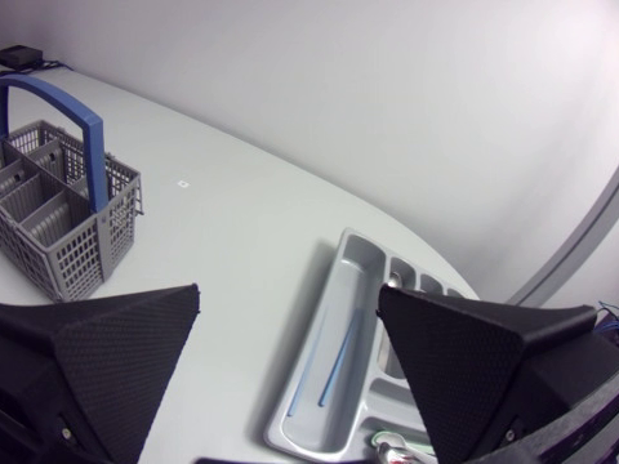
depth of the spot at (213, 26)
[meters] Around 0.556 m.
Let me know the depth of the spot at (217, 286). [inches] Depth: 14.5 in.
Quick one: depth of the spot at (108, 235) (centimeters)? About 25.7 cm.
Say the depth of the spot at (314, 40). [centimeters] The spot at (314, 40) sits about 55.6 cm away.
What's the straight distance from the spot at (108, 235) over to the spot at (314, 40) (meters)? Roughly 0.572 m.
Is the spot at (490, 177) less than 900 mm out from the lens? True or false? True.
